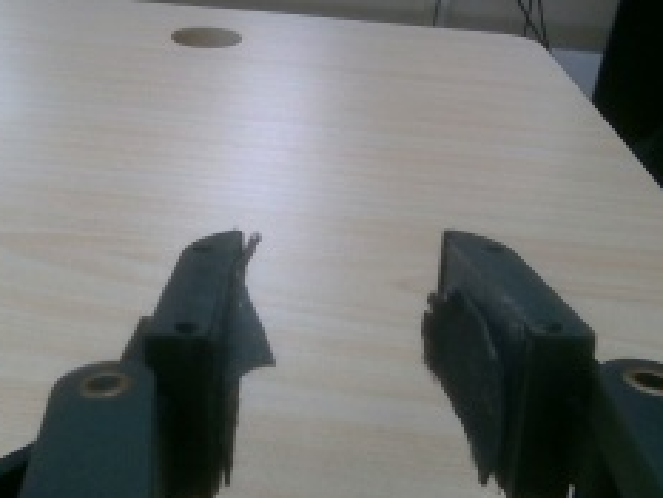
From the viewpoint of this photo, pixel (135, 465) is 57 millimeters away.
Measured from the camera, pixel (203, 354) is 74 millimeters away.
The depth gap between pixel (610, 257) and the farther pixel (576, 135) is 102 millimeters.
